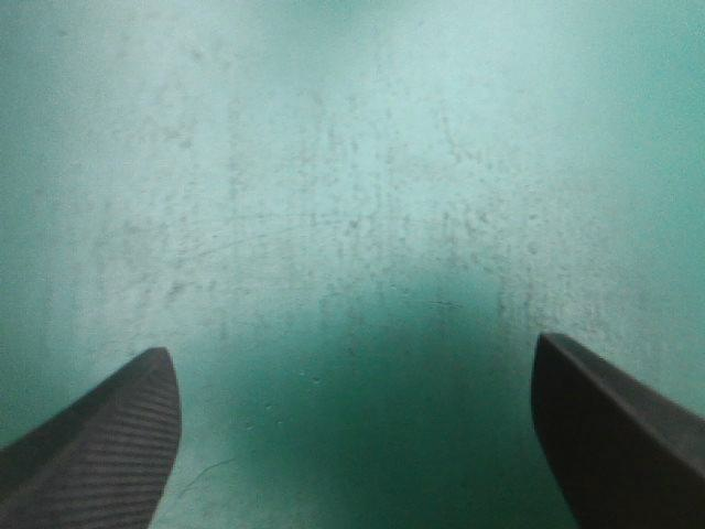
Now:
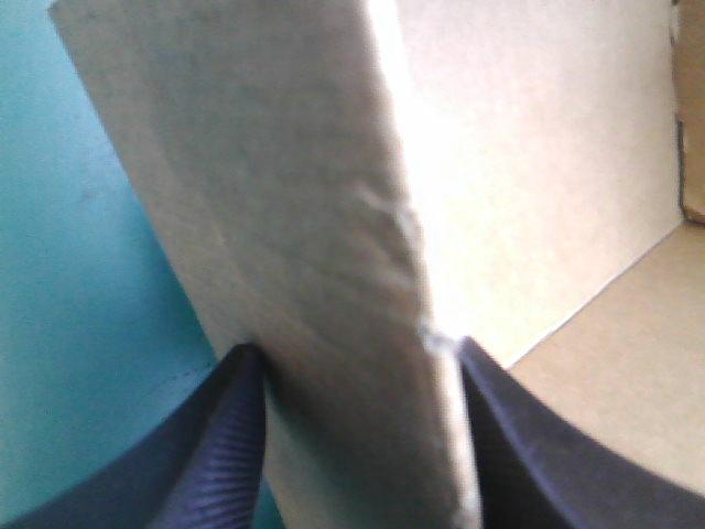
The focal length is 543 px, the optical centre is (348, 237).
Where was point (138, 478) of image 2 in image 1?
on the gripper
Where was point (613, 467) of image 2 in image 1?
on the gripper
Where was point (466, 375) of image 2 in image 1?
on the gripper
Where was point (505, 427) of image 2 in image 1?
on the gripper
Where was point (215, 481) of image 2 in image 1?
on the gripper
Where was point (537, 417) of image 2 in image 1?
on the gripper
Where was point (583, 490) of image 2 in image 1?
on the gripper
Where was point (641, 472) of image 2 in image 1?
on the gripper
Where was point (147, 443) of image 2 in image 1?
on the gripper
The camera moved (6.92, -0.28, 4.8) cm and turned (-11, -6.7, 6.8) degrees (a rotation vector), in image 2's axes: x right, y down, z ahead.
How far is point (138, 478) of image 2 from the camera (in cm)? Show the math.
Same point in image 1: it moves with the camera, so can't triangulate
Depth by eye: about 7.0 cm
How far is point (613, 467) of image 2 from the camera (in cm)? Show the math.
Same point in image 1: it moves with the camera, so can't triangulate
Depth by eye: about 6.9 cm
